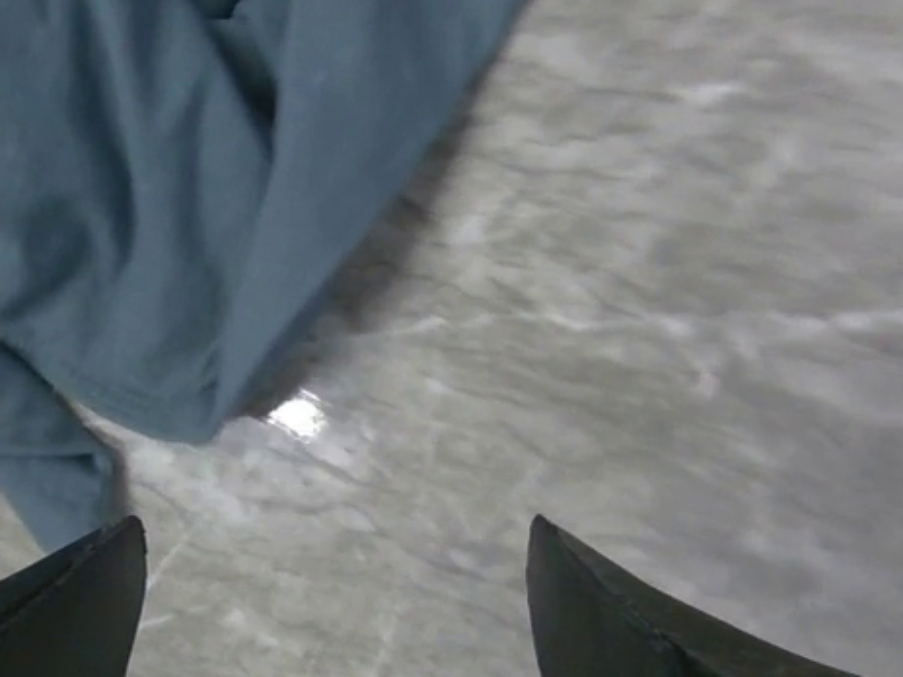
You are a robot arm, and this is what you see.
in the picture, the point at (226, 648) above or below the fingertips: below
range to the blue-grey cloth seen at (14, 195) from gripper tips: 0.157 meters
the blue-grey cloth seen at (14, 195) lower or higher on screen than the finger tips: higher
